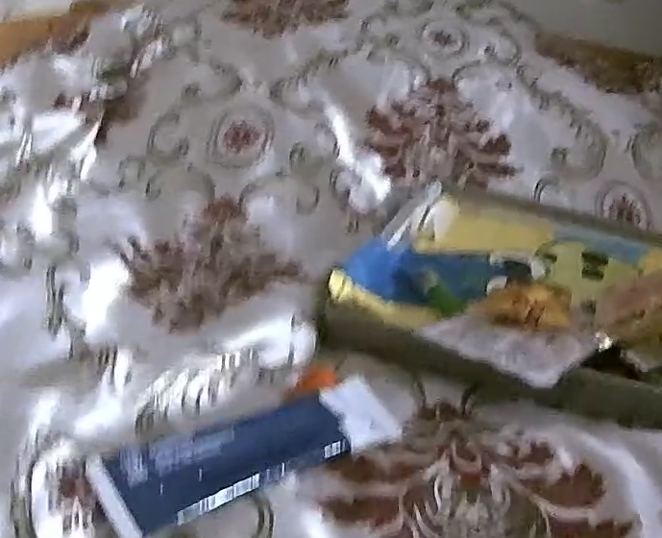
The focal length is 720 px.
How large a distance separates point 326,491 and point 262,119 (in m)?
0.448

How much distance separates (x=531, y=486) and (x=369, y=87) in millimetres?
517

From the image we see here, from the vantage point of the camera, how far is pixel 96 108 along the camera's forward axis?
737 mm

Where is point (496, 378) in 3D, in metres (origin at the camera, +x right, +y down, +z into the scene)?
(0.106, 0.069, 0.451)

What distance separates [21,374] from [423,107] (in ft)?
1.701

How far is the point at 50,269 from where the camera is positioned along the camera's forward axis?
1.480ft

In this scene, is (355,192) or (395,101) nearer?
(355,192)

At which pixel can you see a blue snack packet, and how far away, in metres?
(235, 464), 0.332 metres

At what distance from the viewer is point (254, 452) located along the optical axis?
13.46 inches

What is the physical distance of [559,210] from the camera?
63.9cm

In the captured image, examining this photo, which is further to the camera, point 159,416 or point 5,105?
point 5,105

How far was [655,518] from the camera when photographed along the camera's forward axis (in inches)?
12.93

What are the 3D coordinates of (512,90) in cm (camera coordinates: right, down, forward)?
(19.7, -20.7, 77.9)

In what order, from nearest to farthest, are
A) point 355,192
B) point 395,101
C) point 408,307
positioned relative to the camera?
point 408,307 < point 355,192 < point 395,101

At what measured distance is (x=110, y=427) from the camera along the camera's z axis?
348 mm

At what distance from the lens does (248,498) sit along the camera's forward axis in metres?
0.319

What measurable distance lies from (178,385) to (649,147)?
591 millimetres

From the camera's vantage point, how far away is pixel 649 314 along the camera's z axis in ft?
1.460
